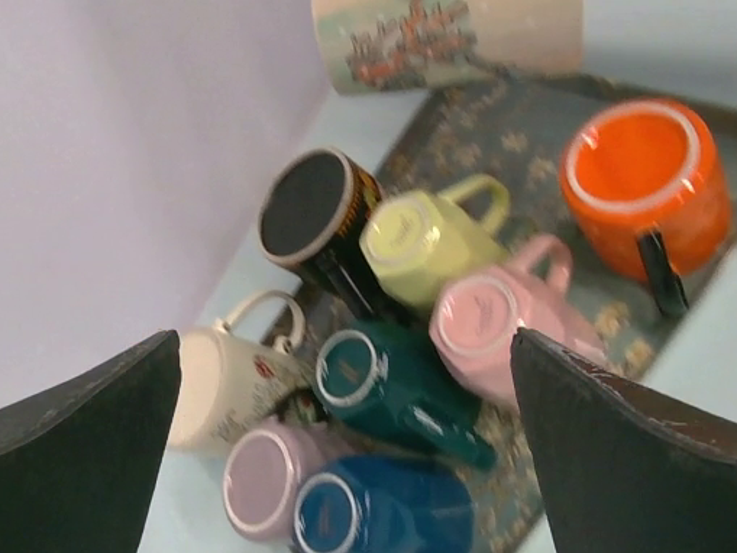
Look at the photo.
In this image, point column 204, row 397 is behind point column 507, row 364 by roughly 127 mm.
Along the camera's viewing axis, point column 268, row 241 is 451 mm out.
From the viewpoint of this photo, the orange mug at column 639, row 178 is 323 mm away.
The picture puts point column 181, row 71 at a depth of 564 mm.
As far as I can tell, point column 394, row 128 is 585 mm from the camera.
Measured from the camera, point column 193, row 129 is 592 mm away.
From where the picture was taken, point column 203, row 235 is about 644 mm away.
